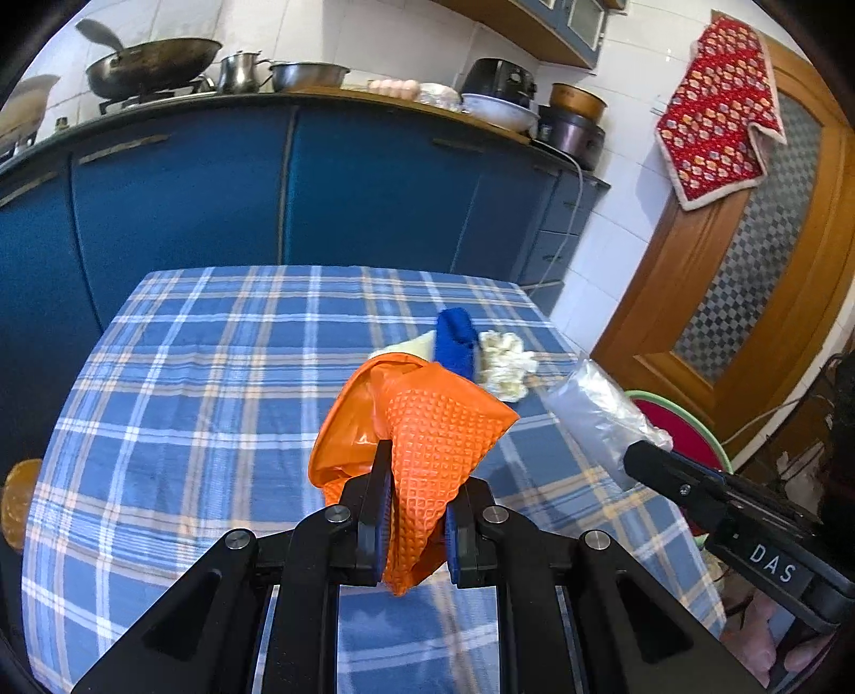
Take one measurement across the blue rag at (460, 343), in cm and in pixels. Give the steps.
Physical size ≈ 3.3 cm
Edge pixels: (435, 341), (478, 345)
Size in pixels = √((478 − 435)² + (345 − 341)²) = 43 px
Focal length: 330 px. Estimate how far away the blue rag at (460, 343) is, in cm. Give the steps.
Depth = focal length × physical size / size in pixels = 330 × 3.3 / 43 = 25.3 cm
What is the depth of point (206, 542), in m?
0.147
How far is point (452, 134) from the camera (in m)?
0.586
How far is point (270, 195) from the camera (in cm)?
46.8
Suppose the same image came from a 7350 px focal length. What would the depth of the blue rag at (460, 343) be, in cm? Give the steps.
Depth = focal length × physical size / size in pixels = 7350 × 3.3 / 43 = 564.1 cm
